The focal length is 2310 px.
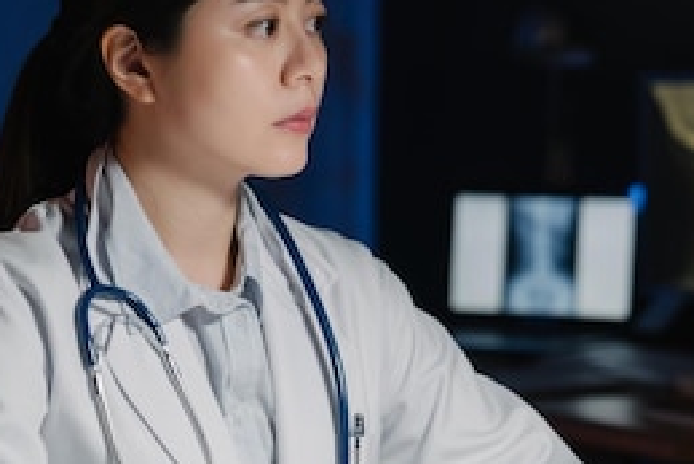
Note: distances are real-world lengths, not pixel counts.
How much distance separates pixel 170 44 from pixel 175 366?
28 cm

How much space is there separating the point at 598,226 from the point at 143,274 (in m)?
2.30

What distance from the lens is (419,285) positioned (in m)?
4.84

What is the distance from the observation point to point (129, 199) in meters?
1.89

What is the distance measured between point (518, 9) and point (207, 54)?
2.76 meters

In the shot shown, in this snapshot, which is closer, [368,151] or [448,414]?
[448,414]

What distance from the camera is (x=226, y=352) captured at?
1886mm

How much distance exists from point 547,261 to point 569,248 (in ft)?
0.16

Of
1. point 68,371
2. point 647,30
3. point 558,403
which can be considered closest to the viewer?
point 68,371

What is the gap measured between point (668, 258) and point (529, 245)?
26 centimetres

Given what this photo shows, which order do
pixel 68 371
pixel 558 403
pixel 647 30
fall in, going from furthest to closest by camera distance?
pixel 647 30 → pixel 558 403 → pixel 68 371

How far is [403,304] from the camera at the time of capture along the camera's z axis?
2.06m

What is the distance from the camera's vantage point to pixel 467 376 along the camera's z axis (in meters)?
2.05

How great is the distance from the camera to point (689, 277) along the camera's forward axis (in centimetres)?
400

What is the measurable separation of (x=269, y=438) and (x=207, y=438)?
4.1 inches

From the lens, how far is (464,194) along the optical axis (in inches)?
167

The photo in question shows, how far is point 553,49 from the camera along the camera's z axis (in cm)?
431

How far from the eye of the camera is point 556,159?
440cm

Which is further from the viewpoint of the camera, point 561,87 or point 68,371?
point 561,87

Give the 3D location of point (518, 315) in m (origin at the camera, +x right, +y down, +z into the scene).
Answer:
(0.31, 0.15, 4.15)

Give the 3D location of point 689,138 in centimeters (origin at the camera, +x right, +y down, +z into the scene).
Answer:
(59, -16, 401)

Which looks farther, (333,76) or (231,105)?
(333,76)

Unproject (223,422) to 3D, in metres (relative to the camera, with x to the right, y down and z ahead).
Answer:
(-0.10, 0.15, 1.83)
